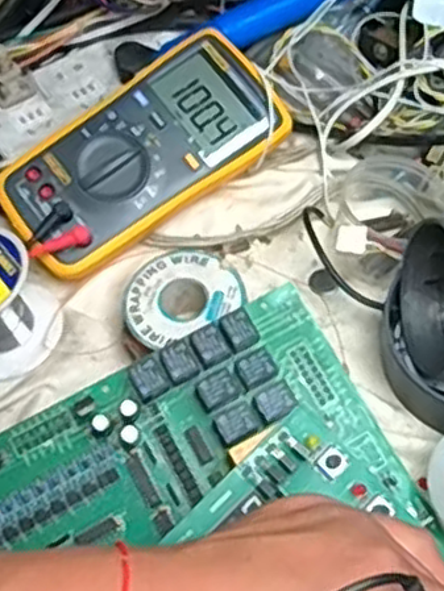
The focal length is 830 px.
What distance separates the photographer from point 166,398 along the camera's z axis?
0.43m

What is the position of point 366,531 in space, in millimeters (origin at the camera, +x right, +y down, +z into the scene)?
(54, 88, 312)

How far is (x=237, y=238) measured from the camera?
516mm

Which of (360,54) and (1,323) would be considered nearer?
(1,323)

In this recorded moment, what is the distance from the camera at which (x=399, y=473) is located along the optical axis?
1.394ft

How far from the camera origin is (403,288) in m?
0.45

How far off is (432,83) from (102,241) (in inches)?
9.05

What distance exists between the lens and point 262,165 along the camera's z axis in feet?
1.80

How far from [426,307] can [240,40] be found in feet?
0.80

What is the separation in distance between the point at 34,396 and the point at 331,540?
22.2 centimetres

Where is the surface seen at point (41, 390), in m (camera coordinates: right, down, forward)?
(-0.100, 0.052, 0.471)

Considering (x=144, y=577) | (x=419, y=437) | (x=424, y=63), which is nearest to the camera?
(x=144, y=577)

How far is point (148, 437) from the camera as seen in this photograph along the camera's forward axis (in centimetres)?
42.7

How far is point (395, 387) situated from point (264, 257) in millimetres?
116

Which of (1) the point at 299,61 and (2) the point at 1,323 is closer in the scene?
(2) the point at 1,323

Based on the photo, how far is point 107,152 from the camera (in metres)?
0.51

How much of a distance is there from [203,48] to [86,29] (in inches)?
4.91

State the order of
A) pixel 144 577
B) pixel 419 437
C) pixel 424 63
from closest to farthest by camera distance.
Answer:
pixel 144 577 → pixel 419 437 → pixel 424 63

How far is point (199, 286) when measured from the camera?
47.4cm

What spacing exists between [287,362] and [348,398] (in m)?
0.04

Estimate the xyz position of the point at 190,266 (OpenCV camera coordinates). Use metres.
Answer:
(-0.018, -0.017, 0.478)

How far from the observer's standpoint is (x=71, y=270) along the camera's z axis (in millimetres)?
497

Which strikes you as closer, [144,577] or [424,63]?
[144,577]
